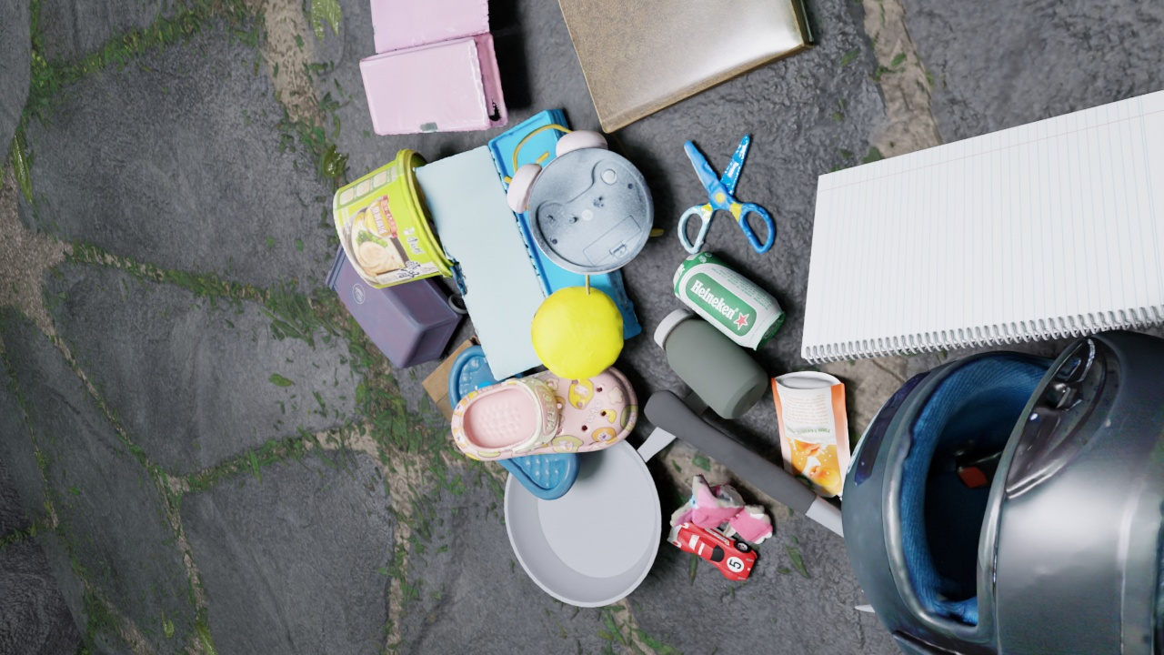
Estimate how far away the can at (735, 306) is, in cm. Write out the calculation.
Opposite edges: (680, 264), (774, 334)
True size ≈ 10.9 cm
Size in pixels = sqrt((774 - 680)^2 + (334 - 264)^2) = 117 px
Focal length ≈ 830 px
Distance = focal length * true size / size in pixels = 830 * 10.9 / 117 = 77.3 cm
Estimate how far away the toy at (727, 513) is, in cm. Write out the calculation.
Opposite edges: (670, 521), (772, 524)
True size ≈ 10.3 cm
Size in pixels = sqrt((772 - 670)^2 + (524 - 521)^2) = 102 px
Distance = focal length * true size / size in pixels = 830 * 10.3 / 102 = 83.8 cm
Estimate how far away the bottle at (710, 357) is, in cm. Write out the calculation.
Opposite edges: (665, 317), (753, 406)
True size ≈ 11.8 cm
Size in pixels = sqrt((753 - 665)^2 + (406 - 317)^2) = 125 px
Distance = focal length * true size / size in pixels = 830 * 11.8 / 125 = 78.4 cm
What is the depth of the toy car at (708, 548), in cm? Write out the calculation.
Opposite edges: (673, 527), (750, 575)
True size ≈ 9.4 cm
Size in pixels = sqrt((750 - 673)^2 + (575 - 527)^2) = 91 px
Distance = focal length * true size / size in pixels = 830 * 9.4 / 91 = 85.7 cm
